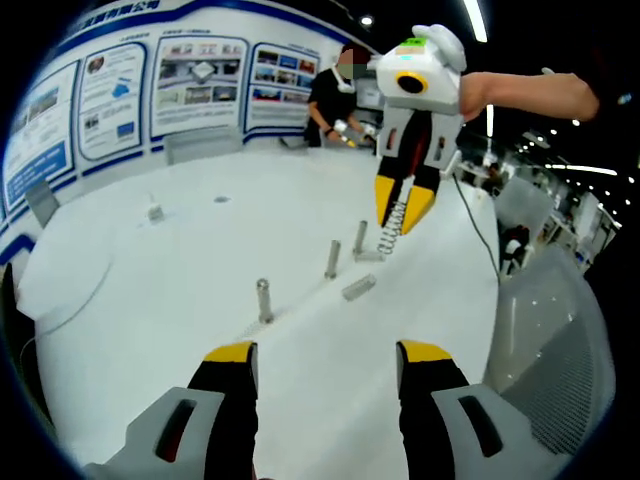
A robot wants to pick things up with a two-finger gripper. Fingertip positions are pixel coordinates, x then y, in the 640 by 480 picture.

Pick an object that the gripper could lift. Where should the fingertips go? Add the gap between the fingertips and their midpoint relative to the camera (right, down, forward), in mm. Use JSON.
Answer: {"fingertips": [[255, 318], [273, 291]], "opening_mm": 40, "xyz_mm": [-60, 60, 204]}

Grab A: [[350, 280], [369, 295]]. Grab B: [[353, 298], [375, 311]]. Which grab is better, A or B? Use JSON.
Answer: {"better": "A", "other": "misses"}

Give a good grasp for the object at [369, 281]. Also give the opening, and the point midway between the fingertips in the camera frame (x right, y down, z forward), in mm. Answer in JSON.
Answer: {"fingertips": [[350, 280], [368, 296]], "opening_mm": 35, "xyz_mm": [48, 58, 278]}

